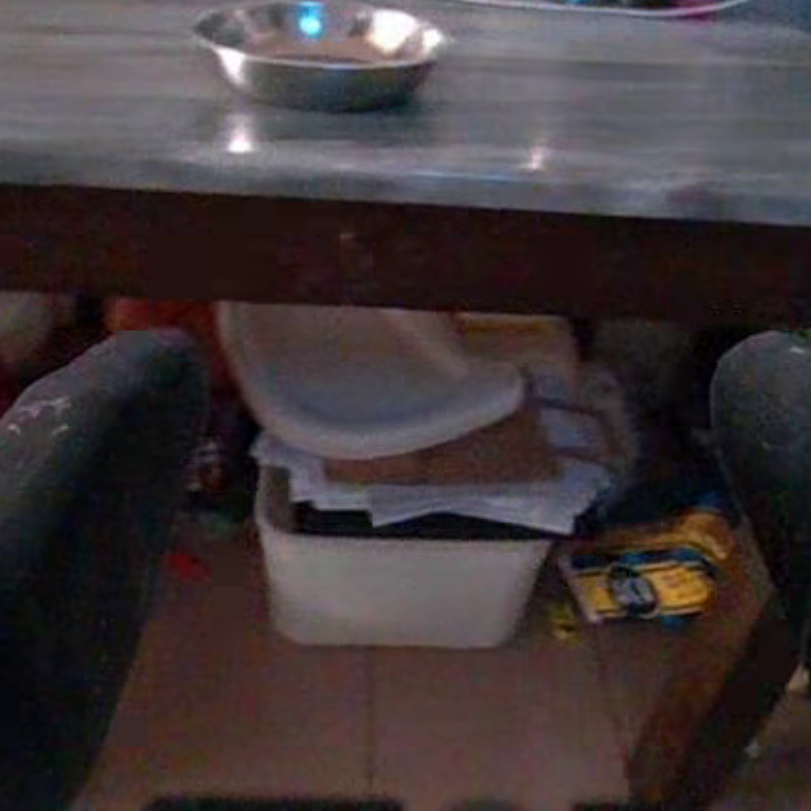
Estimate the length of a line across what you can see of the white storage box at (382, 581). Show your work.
Physical size ≈ 29.5 cm
Opposite edges: (261, 549), (522, 618)
Size in the image = √((522 − 261)² + (618 − 549)²) = 270 px
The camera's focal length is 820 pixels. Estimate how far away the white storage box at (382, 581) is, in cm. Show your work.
Depth = focal length × physical size / size in the image = 820 × 29.5 / 270 = 89.6 cm
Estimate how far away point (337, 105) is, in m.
0.39
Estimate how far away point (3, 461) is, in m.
0.07
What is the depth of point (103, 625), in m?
0.07
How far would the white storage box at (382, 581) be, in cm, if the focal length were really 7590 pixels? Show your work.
Depth = focal length × physical size / size in the image = 7590 × 29.5 / 270 = 829.3 cm
